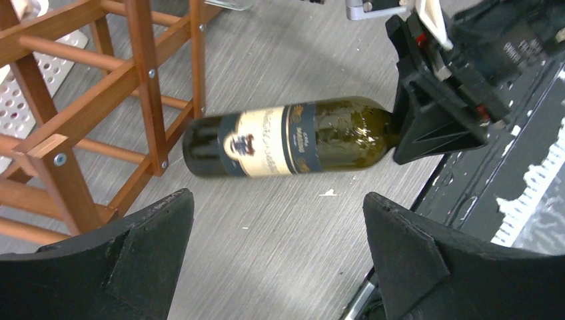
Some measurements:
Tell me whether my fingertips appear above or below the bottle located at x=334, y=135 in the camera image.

below

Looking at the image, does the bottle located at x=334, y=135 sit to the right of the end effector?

yes

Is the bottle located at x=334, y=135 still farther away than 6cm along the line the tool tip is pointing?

yes

